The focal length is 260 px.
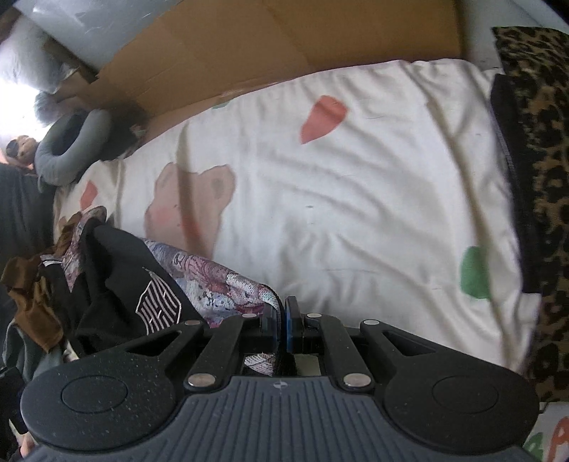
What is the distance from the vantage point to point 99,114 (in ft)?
1.688

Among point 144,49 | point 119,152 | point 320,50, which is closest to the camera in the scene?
point 320,50

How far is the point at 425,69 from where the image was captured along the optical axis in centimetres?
23.4

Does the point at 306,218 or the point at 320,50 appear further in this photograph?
the point at 320,50

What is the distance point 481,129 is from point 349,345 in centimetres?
24.9

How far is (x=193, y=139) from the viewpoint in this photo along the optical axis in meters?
0.407

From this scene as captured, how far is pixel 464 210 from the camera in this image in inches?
7.01

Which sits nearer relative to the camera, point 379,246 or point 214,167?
point 379,246

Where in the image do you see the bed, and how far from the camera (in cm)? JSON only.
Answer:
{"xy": [356, 178], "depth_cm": 24.6}

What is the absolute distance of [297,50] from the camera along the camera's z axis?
315mm

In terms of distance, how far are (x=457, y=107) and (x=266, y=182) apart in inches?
9.03

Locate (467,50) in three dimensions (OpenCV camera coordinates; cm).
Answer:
(23.7, -24.4, 20.9)

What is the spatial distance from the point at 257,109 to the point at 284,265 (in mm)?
246

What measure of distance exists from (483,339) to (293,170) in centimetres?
24.7

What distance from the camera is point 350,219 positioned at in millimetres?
235

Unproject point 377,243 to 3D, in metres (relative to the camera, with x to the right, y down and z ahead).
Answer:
(0.080, 0.002, 0.216)

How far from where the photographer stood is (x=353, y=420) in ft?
0.142

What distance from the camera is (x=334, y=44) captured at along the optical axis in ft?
0.938
